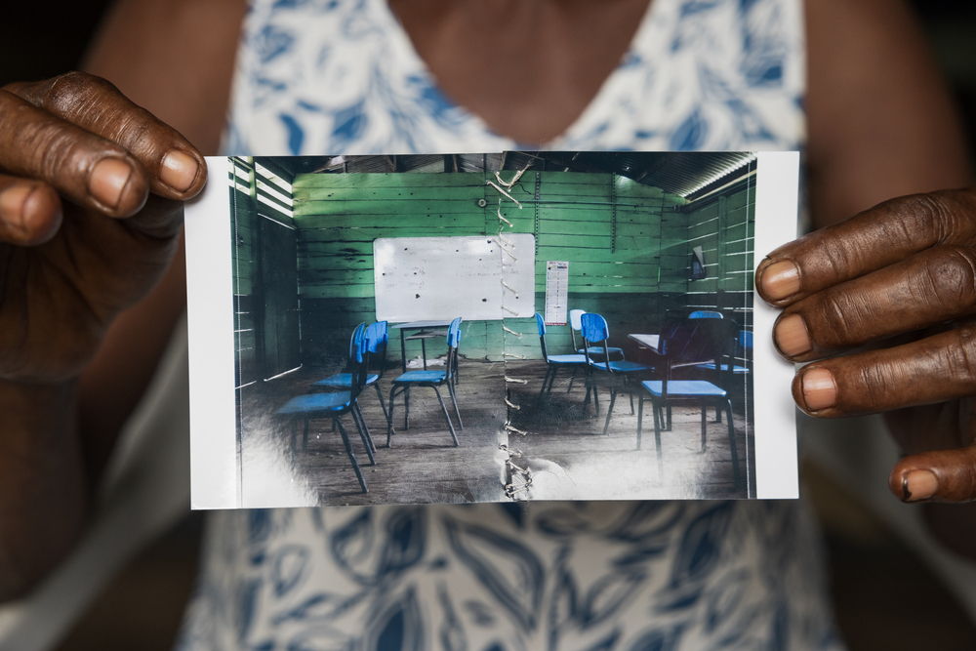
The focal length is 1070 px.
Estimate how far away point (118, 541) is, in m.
0.398
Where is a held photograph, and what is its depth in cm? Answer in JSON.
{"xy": [484, 327], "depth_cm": 30.9}
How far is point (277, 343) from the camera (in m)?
0.308
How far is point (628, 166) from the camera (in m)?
0.307
